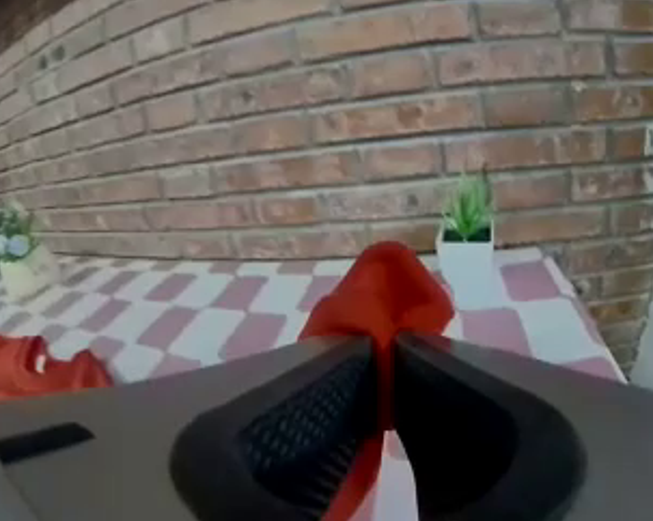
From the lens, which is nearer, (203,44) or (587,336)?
(587,336)

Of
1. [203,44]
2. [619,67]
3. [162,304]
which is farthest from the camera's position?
[162,304]

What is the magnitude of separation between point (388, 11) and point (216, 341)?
466 millimetres

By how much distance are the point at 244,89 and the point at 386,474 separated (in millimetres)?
480

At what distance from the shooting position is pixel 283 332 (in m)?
0.403

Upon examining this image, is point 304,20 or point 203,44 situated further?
point 203,44

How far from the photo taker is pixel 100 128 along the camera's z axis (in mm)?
548

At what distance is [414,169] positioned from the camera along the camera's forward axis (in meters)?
0.422

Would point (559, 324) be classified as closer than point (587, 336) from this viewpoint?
No

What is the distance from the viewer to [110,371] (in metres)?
0.384

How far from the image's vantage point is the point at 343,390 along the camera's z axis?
0.098 metres

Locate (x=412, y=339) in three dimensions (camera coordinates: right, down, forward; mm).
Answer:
(28, 27, 108)

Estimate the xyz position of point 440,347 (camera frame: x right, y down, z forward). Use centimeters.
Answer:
(3.5, 2.9, 10.0)

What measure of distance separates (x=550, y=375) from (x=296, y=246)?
0.482m

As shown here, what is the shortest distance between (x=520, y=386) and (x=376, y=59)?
410mm

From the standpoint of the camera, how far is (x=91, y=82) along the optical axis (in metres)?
0.507

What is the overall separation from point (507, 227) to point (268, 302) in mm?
355

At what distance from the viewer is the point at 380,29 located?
0.340 metres

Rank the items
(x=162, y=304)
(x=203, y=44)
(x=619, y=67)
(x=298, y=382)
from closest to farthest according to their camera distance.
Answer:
1. (x=298, y=382)
2. (x=619, y=67)
3. (x=203, y=44)
4. (x=162, y=304)

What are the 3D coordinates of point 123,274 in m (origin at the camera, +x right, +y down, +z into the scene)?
(-0.398, 0.042, 0.625)

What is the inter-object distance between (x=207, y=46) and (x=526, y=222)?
0.545 meters

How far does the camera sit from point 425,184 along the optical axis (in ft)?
1.407

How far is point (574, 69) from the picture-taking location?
0.954 ft
